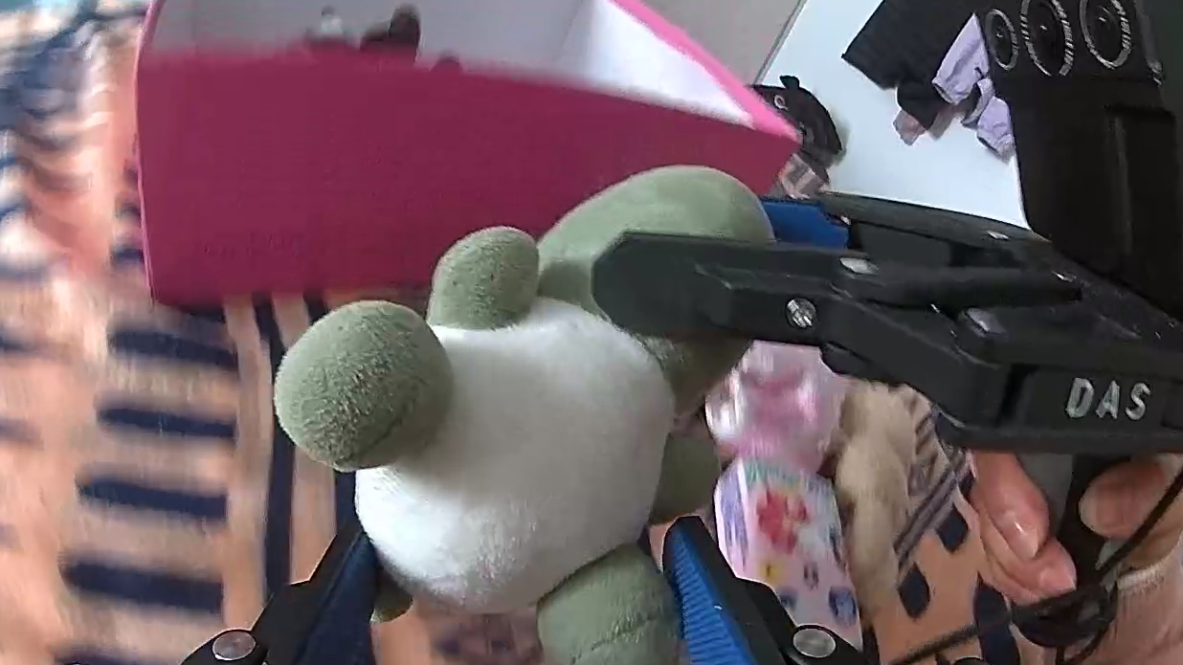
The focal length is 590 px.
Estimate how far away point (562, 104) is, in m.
0.195
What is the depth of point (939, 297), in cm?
7.7
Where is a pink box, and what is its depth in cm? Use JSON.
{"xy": [289, 168], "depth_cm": 17.6}
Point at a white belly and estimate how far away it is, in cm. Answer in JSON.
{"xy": [539, 475], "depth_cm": 9.8}
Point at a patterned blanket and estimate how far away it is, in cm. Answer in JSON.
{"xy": [23, 471], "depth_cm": 13.7}
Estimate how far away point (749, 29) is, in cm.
171.3
